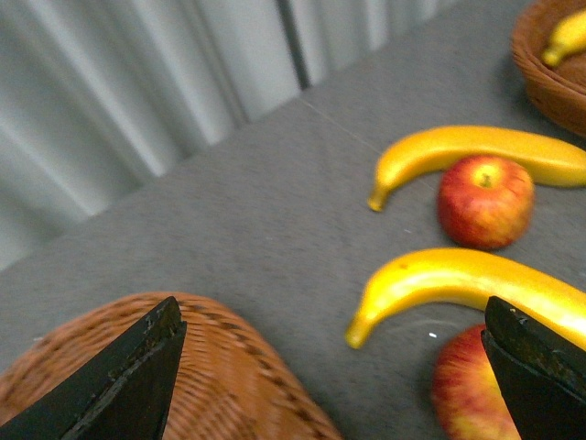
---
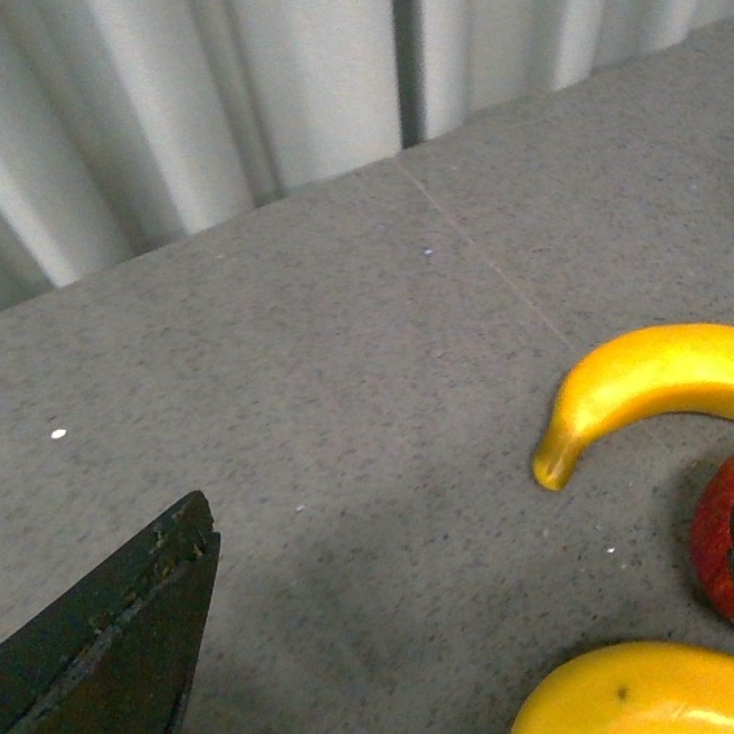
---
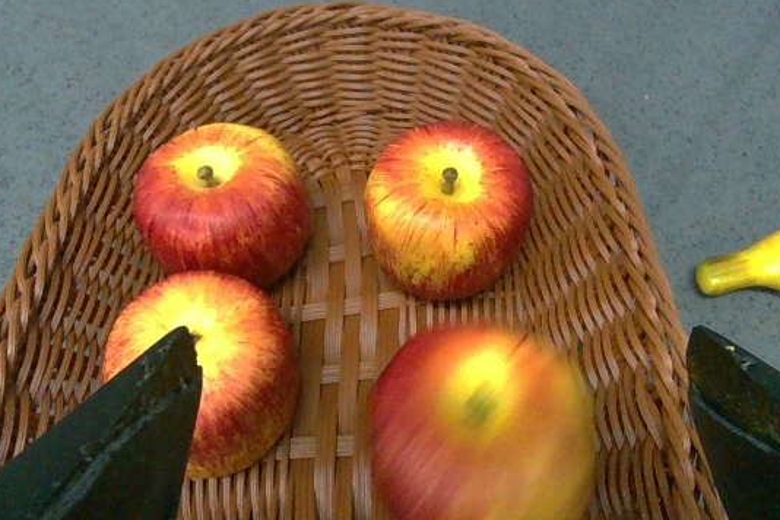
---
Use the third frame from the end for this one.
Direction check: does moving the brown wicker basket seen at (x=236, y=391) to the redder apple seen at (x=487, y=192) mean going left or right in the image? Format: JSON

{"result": "right"}

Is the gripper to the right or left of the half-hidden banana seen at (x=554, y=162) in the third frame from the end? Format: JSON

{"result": "left"}

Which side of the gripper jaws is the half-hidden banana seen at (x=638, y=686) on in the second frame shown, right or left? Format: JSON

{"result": "right"}

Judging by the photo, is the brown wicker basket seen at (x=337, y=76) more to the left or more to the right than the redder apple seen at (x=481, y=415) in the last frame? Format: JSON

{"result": "left"}

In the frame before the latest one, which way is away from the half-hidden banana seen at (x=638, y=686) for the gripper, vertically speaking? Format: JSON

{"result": "up"}

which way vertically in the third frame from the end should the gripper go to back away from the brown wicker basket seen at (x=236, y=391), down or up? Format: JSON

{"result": "up"}

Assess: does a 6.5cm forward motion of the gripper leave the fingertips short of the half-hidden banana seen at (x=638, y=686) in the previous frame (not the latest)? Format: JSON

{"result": false}

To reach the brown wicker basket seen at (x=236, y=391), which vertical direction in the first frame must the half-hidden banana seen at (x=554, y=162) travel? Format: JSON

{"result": "down"}

